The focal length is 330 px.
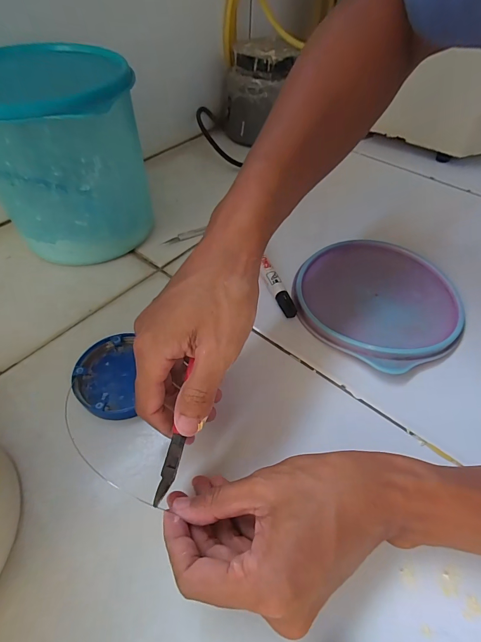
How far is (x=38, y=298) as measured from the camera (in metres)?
0.346

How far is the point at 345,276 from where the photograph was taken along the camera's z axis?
0.371 m

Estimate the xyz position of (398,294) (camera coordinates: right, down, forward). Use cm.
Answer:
(16.5, -2.4, 35.3)

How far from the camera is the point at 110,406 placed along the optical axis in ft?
0.866

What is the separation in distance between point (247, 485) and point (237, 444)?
70 mm

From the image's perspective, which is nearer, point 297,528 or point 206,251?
point 297,528

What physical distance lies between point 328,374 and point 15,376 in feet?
0.907

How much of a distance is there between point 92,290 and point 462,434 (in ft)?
1.209

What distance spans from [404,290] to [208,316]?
0.256 m

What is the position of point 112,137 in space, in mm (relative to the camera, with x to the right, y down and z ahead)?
(-111, -155, 304)

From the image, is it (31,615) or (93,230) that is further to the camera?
(93,230)

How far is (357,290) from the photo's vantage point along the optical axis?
0.360 metres

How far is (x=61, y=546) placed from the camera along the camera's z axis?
0.662ft

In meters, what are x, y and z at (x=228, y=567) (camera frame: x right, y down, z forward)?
(-0.006, 0.122, 0.150)

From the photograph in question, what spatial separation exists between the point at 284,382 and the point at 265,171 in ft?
0.539

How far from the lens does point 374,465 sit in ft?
0.600

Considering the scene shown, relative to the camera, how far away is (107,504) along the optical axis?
0.221 metres

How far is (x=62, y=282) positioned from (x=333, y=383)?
29.8 cm

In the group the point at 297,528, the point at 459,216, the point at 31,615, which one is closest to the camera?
the point at 297,528

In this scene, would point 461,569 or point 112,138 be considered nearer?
point 461,569

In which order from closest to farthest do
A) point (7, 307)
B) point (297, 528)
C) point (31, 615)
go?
point (297, 528) → point (31, 615) → point (7, 307)

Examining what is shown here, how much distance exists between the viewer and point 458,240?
0.488 m

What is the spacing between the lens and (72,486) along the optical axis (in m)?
0.228
